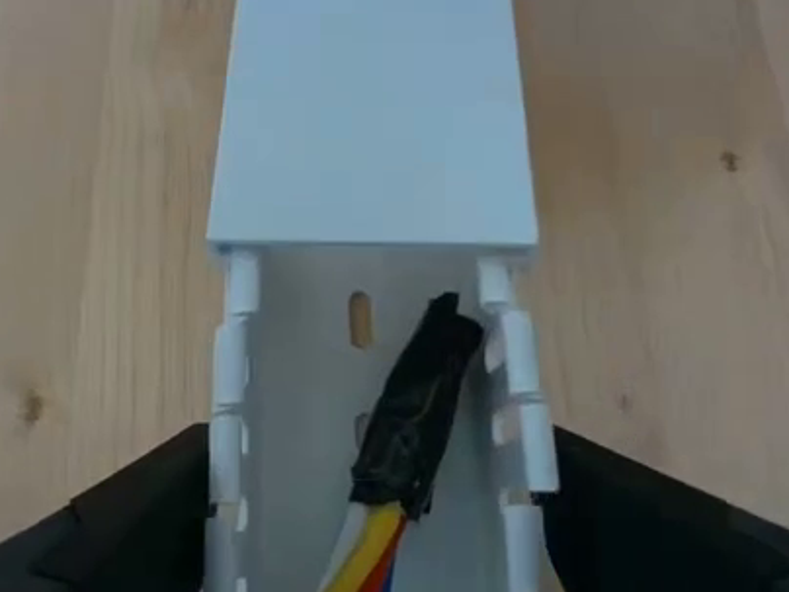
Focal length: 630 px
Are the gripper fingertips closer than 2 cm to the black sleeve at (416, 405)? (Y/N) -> Y
